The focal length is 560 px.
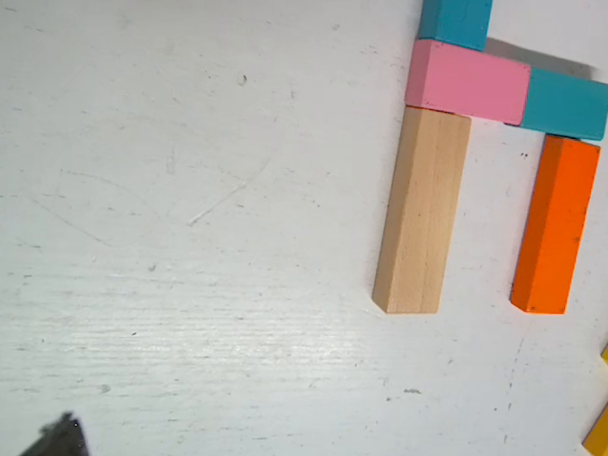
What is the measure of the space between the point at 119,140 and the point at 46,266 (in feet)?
0.160

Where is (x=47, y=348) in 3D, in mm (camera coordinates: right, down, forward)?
(-92, 38, 226)

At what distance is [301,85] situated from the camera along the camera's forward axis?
23.0cm

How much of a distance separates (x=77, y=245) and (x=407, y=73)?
0.491 ft

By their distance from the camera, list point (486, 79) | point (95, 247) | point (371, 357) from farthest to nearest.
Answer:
point (371, 357)
point (486, 79)
point (95, 247)

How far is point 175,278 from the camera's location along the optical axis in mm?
235

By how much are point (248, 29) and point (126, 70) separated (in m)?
0.048

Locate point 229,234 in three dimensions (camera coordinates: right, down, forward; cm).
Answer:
(-2.9, 0.1, 23.8)

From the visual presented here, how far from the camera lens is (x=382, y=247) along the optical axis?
264 mm

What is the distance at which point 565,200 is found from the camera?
283 millimetres

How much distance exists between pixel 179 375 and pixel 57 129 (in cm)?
10.4

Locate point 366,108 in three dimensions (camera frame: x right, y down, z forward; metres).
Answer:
(0.028, -0.051, 0.243)

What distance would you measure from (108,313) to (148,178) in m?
0.051

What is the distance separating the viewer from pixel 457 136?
0.248 metres

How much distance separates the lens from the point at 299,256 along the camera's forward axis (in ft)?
0.825

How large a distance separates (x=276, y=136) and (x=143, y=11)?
0.223 feet

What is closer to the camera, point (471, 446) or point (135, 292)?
point (135, 292)

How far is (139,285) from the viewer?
9.11 inches

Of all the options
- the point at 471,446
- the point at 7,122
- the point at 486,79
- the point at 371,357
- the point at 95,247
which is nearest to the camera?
the point at 7,122

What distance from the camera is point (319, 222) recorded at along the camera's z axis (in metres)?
0.251

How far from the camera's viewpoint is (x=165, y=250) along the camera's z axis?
0.230 m

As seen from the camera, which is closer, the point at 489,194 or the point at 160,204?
the point at 160,204

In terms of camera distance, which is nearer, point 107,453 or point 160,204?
point 160,204
